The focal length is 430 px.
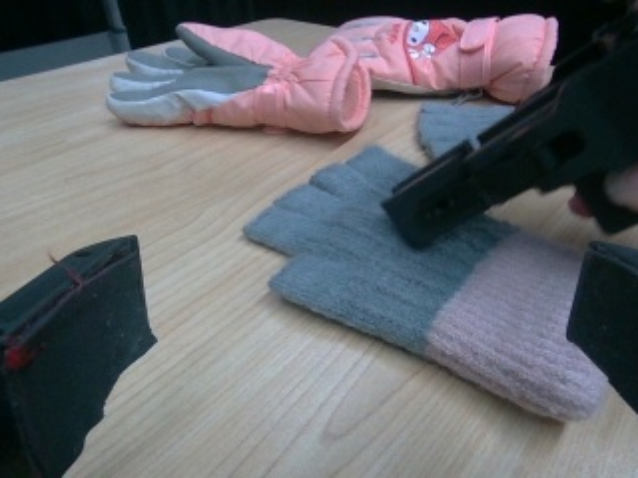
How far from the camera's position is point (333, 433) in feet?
0.437

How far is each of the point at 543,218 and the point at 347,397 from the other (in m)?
0.146

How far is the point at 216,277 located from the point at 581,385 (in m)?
0.140

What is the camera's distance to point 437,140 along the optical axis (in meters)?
0.276

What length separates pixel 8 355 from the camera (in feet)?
0.182

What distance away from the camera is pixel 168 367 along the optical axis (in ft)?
0.502

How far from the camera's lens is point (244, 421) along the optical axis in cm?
13.7

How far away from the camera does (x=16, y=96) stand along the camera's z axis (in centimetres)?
38.7

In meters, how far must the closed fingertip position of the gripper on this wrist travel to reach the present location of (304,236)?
0.089

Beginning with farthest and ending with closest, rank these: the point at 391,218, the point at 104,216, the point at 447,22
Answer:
the point at 447,22 → the point at 104,216 → the point at 391,218

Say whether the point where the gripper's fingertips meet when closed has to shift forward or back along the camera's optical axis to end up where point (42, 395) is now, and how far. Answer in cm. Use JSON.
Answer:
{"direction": "back", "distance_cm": 5.3}

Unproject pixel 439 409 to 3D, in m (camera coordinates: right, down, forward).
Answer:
(0.039, 0.055, 0.139)

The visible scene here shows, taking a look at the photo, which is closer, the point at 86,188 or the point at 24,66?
the point at 86,188

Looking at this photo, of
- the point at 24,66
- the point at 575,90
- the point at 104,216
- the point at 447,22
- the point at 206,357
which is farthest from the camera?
the point at 24,66

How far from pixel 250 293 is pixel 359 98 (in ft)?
0.604

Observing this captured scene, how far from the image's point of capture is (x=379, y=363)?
0.504ft

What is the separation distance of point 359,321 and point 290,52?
24.5 cm

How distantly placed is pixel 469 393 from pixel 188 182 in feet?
0.624

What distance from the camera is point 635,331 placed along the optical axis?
7.3cm

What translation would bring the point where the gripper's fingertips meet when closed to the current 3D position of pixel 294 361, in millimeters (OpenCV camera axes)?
(-18, 36, 41)

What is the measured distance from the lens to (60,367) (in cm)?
6.4

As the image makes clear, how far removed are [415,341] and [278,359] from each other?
0.161 ft

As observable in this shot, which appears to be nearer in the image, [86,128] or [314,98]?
[314,98]

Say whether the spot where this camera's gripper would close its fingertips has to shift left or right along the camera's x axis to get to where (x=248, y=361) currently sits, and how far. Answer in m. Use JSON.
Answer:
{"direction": "left", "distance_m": 0.034}

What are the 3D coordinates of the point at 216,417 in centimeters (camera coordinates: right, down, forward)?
(-3.3, 5.7, 13.8)

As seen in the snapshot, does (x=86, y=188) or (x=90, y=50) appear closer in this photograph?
(x=86, y=188)

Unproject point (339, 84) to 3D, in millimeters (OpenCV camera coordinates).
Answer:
(13, -97, 271)
